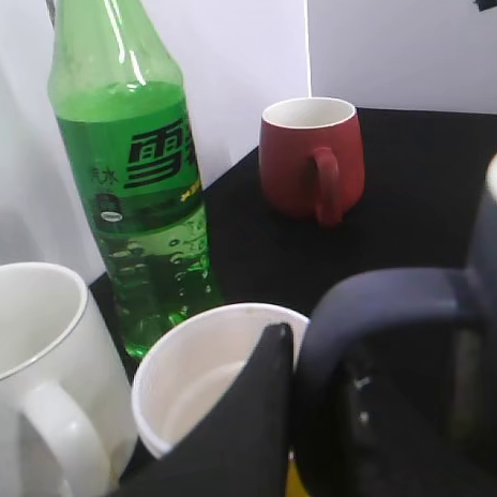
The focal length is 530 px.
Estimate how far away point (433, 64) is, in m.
0.64
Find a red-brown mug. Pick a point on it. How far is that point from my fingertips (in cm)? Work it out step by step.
Where the fingertips would meet: pixel (307, 360), depth ~ 12.0 cm
Red-brown mug: pixel (313, 160), depth ~ 41.0 cm
Forward = object depth - fingertip depth = 41.0 - 12.0 = 29.0 cm
Right of the fingertips ~ 1.0 cm
Down from the fingertips ~ -8.0 cm
Total distance = sqrt(forward**2 + right**2 + down**2) = sqrt(29.0**2 + 1.0**2 + (-8.0)**2) = 30.1 cm
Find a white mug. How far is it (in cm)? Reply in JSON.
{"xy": [18, 380], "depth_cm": 19.3}
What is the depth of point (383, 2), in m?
0.63
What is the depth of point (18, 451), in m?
0.20
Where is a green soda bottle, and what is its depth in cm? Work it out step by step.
Pixel: (137, 197)
Opposite edges: (75, 179), (194, 144)
Size in the image = sqrt((194 - 75)**2 + (179 - 144)**2) = 124 px
Physical size ~ 5.8 cm
Distance from the camera = focal length * physical size / size in the image = 530 * 5.8 / 124 = 24.8 cm
